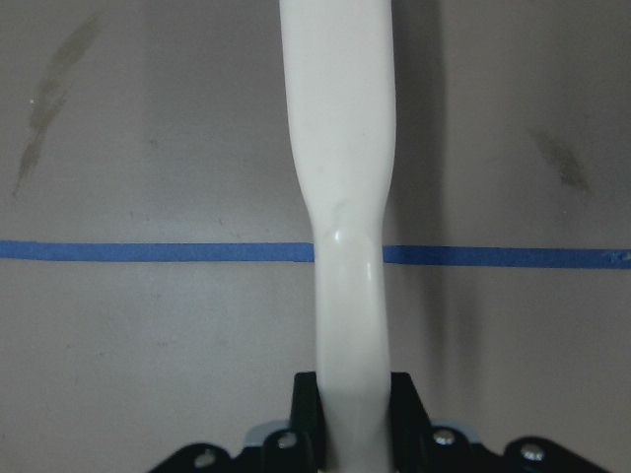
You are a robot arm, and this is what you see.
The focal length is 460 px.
[request] checking depth order, the surface at (192, 228) or the surface at (347, 320) nearer the camera?
[reply] The surface at (347, 320).
[request] Compute the depth of the surface at (527, 36) in camera coordinates.
[reply] Around 227 mm.
[request] Is the distance from the camera to the surface at (493, 238) smaller than the distance from the camera to the surface at (291, 41)?
[reply] No.
[request] What's the distance to the surface at (438, 103) from the camera position?
[reply] Around 233 mm.
[request] Tell me how far into the scene the surface at (557, 203) sits, measured from the camera.
[reply] Around 234 mm.
[request] dist the surface at (557, 203) to the surface at (192, 228)?
[reply] Around 191 mm.
